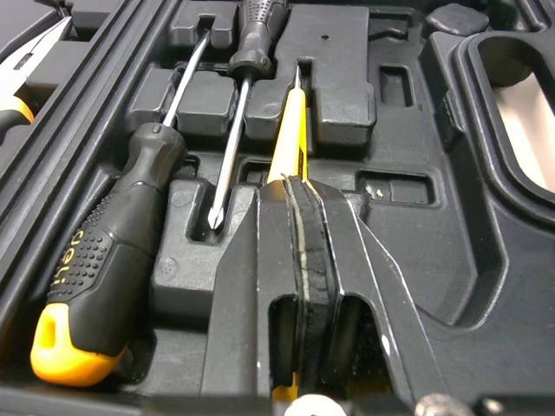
The surface at (277, 307) and the surface at (502, 56) sit about 15.8cm from each other.
Along the camera's viewing axis, the surface at (502, 56) is 14.7cm out.
Looking at the surface at (320, 386) and the surface at (472, 85), what sits nearer the lens is the surface at (320, 386).
In this image, the depth of the surface at (277, 307) is roughly 5.6cm.
Seen from the camera, the surface at (88, 73) lies at a depth of 13.4cm.
